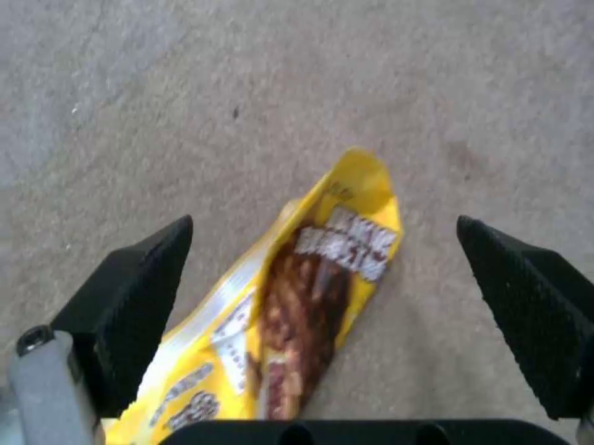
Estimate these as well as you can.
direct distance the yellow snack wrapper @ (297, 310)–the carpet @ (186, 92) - 15 cm
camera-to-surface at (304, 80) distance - 22 cm
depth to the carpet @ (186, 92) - 22 cm
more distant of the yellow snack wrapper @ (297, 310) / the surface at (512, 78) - the surface at (512, 78)
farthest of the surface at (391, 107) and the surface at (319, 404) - the surface at (391, 107)
